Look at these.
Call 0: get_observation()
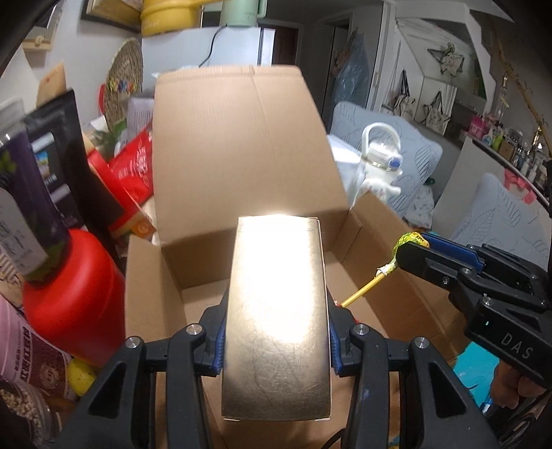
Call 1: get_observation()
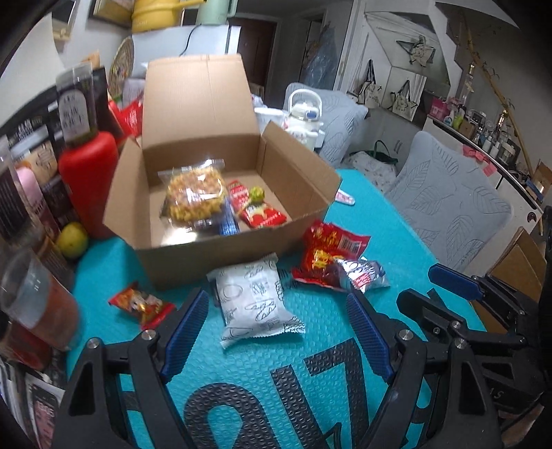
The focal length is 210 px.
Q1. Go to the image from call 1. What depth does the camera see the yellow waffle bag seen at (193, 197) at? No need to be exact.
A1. ~10 in

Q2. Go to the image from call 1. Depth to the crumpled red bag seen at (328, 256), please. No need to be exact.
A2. ~11 in

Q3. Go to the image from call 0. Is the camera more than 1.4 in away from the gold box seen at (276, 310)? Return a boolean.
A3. True

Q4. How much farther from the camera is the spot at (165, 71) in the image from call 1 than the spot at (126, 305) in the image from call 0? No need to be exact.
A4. 8 in

